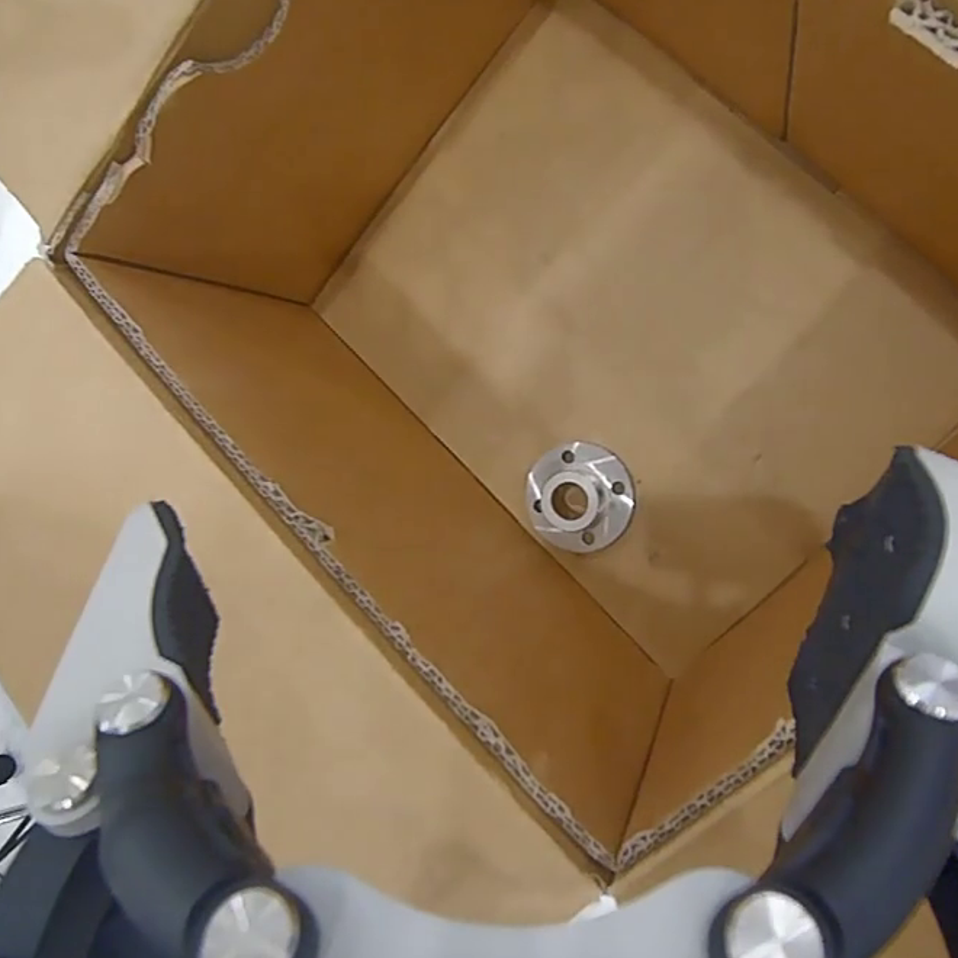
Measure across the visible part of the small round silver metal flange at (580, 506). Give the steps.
True size ≈ 5.7 cm
Edges: (580, 441), (580, 555)
Size in the image = 555 - 441 = 114 px
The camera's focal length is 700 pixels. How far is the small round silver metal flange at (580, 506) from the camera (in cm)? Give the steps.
Distance from the camera = focal length × true size / size in the image = 700 × 5.7 / 114 = 35.0 cm
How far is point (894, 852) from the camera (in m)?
0.06
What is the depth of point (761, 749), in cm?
19.5
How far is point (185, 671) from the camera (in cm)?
9.1
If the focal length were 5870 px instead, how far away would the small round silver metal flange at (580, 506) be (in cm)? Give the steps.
Distance from the camera = focal length × true size / size in the image = 5870 × 5.7 / 114 = 293.5 cm
